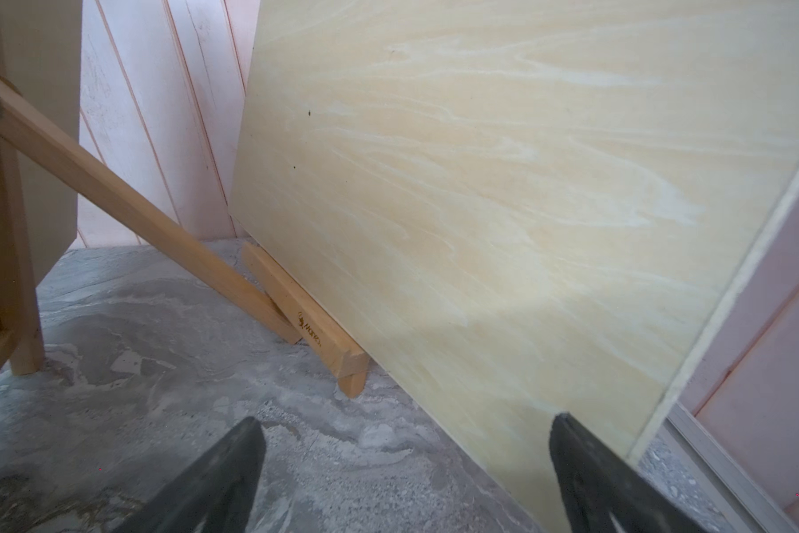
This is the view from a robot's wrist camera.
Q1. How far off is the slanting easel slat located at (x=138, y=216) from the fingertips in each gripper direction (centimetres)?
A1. Left 17.2 cm, up 2.8 cm, forward 11.6 cm

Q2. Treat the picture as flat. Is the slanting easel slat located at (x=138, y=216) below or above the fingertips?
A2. Above

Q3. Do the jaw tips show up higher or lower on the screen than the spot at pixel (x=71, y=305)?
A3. Lower

